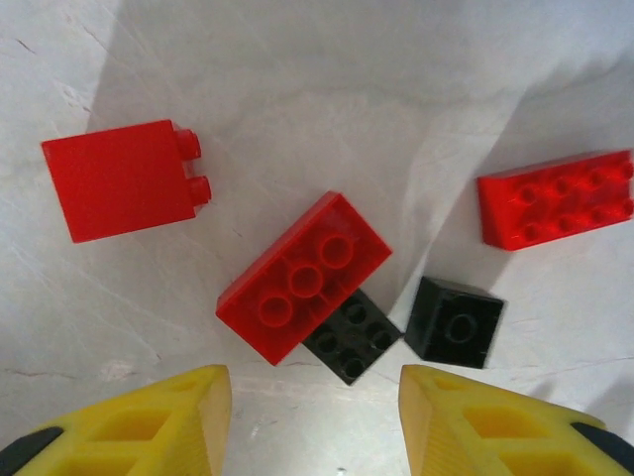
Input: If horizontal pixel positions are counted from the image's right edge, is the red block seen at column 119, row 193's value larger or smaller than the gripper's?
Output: Larger.
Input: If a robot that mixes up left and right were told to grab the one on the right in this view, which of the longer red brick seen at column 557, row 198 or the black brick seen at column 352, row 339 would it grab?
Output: The black brick.
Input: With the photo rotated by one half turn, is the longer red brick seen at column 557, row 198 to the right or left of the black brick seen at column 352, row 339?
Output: Left.
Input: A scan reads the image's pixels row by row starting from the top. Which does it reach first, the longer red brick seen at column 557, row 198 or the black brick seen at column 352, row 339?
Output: The longer red brick.
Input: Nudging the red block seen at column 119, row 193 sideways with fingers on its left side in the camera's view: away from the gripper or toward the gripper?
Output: Toward the gripper.
